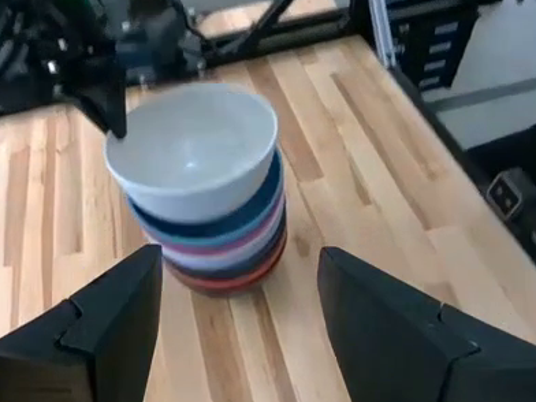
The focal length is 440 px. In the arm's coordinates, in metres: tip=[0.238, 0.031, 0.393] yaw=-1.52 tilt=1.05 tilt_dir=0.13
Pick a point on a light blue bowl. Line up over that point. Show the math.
Light blue bowl: pixel (224, 238)
Where the gripper would land: below the image
Offset right in the image ≈ -0.030 m
Offset up in the image ≈ 0.163 m
Image right, in the arm's axes = (cos(yaw), sin(yaw)) = (cos(-1.52), sin(-1.52)) = (0.051, -0.999)
Image up, in the arm's axes = (-sin(yaw), cos(yaw)) = (0.999, 0.051)
Move = offset right × image right + offset up × image up = -0.030 × (0.051, -0.999) + 0.163 × (0.999, 0.051) = (0.161, 0.038) m
Goal = tip + move = (0.238, 0.031) + (0.161, 0.038) = (0.399, 0.069) m
Distance to move = √(0.161² + 0.038²) = 0.165 m
Lined up before the move (within 0.02 m)? 0.165 ≥ 0.02, so no
